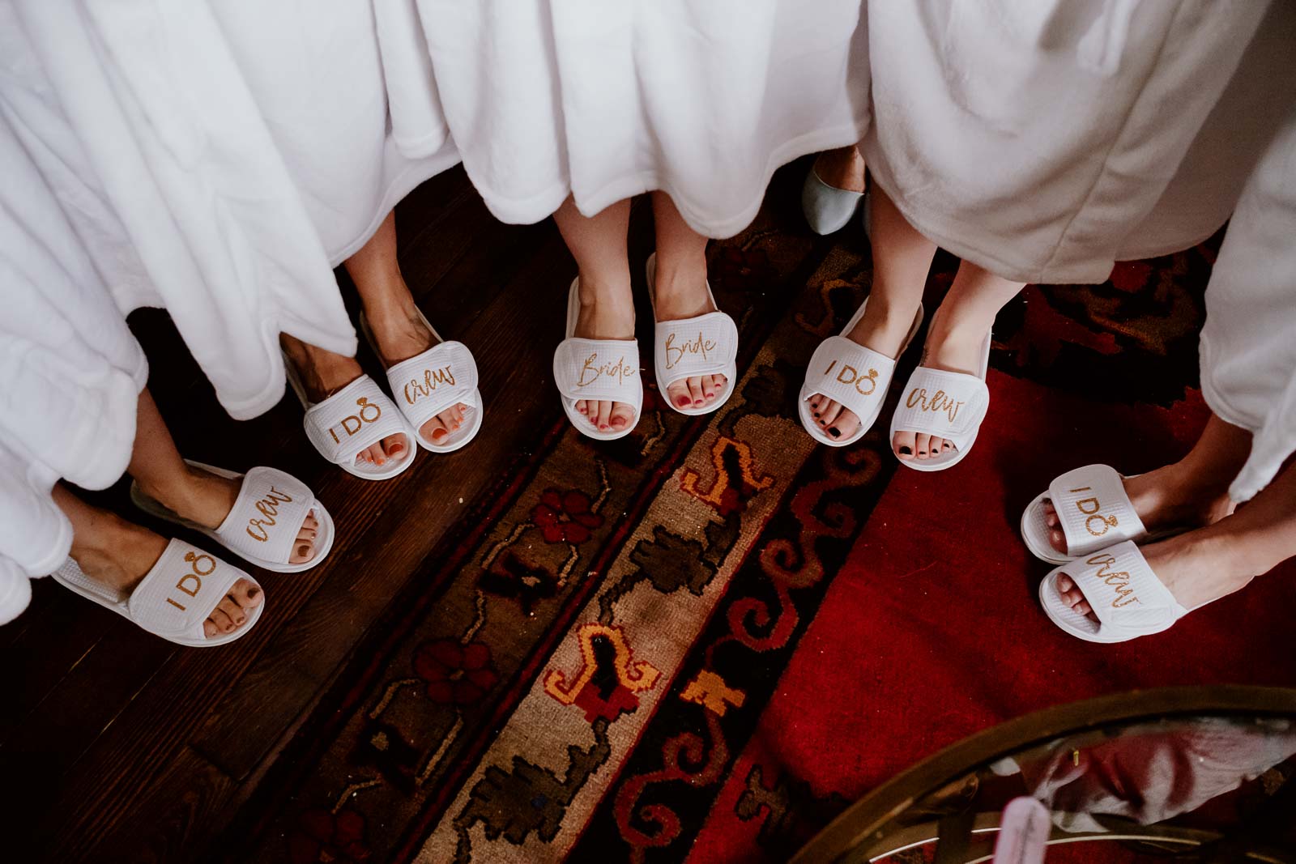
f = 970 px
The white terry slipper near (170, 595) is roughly 10.6 cm across.
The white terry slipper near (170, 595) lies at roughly 104.0 cm from the camera.
